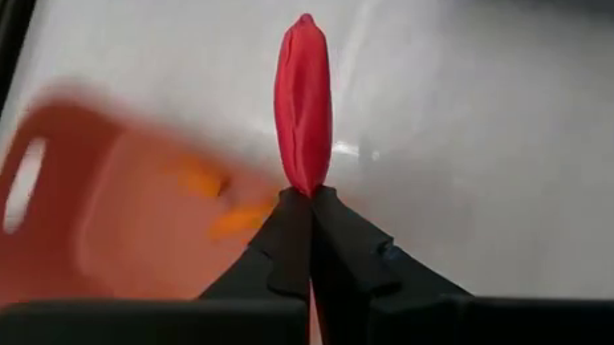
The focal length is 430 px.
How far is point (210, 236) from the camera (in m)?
0.295
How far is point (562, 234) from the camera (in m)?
0.241
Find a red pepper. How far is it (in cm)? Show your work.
Location: (303, 82)
Endpoints: (275, 106), (331, 103)
Size in pixels = √((331 - 275)² + (106 - 103)²) = 56 px
Real size ≈ 1.4 cm
Depth = focal length × real size / size in pixels = 430 × 1.4 / 56 = 10.8 cm
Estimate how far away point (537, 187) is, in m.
0.246
